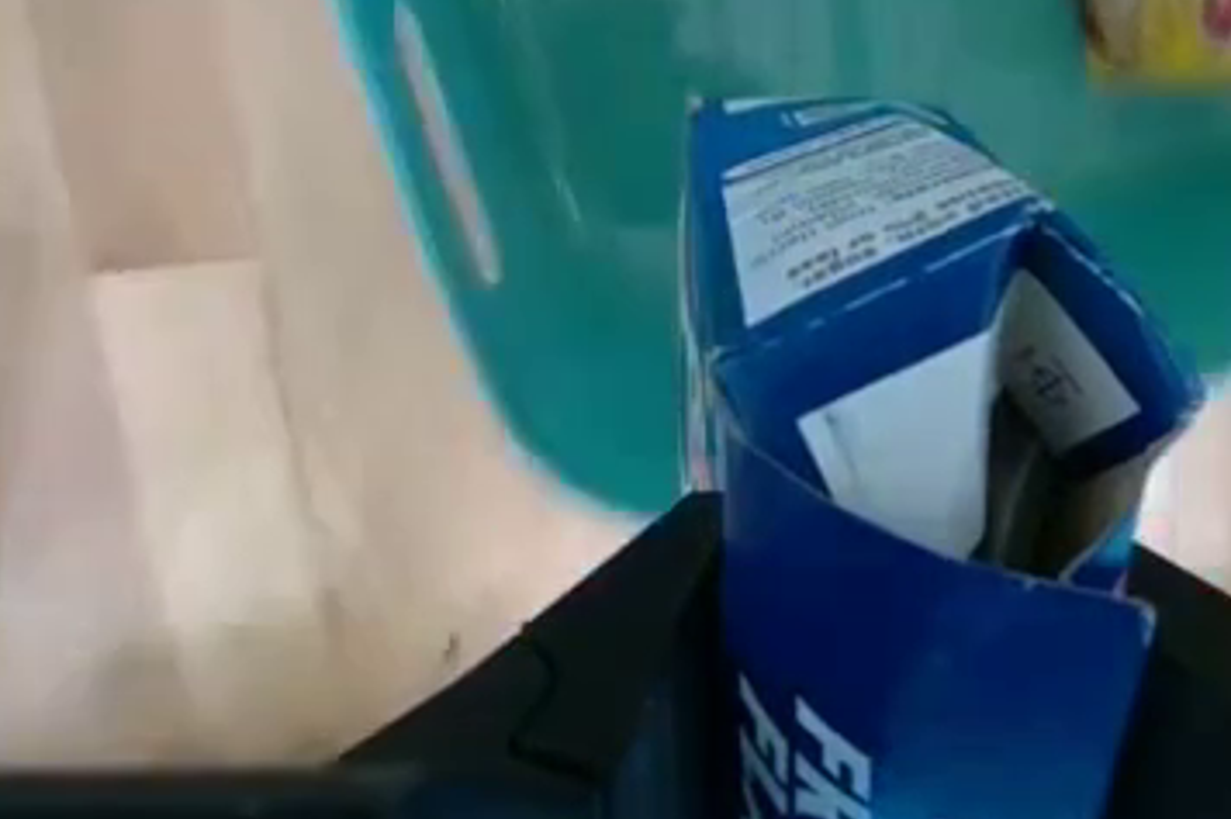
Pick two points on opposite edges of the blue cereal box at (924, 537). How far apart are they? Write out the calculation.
True size ~ 2.8 cm
Edge pixels: (725, 543), (1133, 532)
Size in pixels = sqrt((1133 - 725)**2 + (543 - 532)**2) = 408 px
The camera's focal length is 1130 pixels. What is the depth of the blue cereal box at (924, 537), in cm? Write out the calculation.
Depth = focal length * true size / size in pixels = 1130 * 2.8 / 408 = 7.8 cm
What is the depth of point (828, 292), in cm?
8.1
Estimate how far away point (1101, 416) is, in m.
0.08
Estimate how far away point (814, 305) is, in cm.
8.0
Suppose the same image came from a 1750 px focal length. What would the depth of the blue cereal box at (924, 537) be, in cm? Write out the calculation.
Depth = focal length * true size / size in pixels = 1750 * 2.8 / 408 = 12.0 cm
